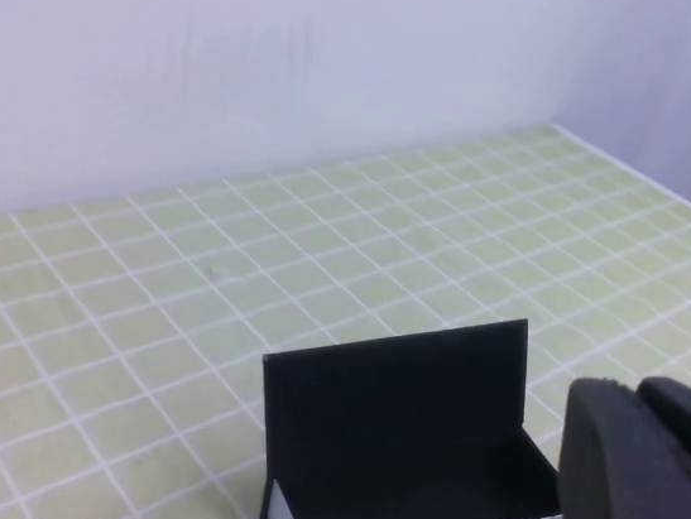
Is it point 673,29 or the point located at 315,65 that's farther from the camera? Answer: Point 673,29
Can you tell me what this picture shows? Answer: A black, open box-like object sits on a pale green surface with a white grid, with plain pale walls behind it and part of a dark gripper at the lower right.
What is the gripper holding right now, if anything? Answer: Nothing that can be seen
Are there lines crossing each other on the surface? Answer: Yes, pale lines cross to form a grid.
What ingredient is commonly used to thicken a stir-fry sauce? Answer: Cornstarch
